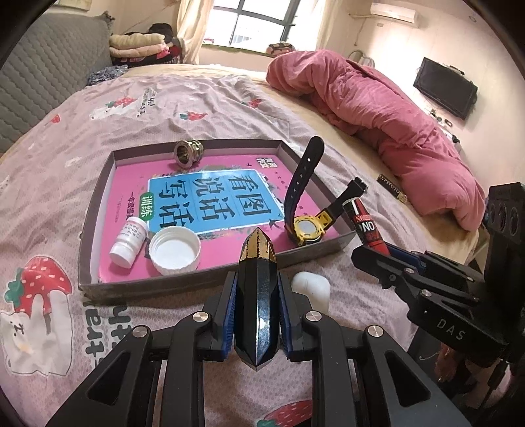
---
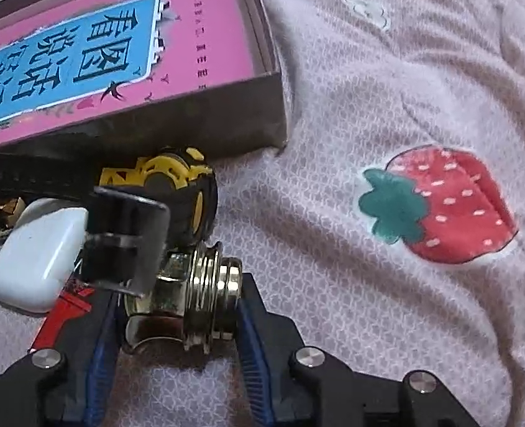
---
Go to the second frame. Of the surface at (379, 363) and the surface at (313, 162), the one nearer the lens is the surface at (379, 363).
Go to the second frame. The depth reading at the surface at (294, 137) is 0.169m.
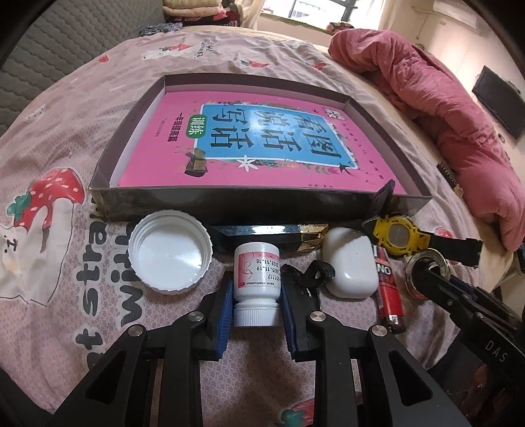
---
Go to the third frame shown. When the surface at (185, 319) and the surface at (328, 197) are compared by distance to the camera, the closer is the surface at (185, 319).
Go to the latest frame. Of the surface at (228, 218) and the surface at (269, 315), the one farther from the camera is the surface at (228, 218).
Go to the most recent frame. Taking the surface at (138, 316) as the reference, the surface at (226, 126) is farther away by 0.102m.
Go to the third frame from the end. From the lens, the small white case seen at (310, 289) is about 0.188m away.
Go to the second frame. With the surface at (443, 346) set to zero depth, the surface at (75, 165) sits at 0.036m.
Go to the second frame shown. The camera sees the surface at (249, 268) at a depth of 0.144m.
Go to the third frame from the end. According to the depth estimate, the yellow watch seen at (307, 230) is 0.229m from the camera.
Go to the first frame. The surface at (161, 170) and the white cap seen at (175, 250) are 0.154m apart.
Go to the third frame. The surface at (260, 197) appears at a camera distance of 0.122m.
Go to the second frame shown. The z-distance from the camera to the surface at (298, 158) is 0.165m.
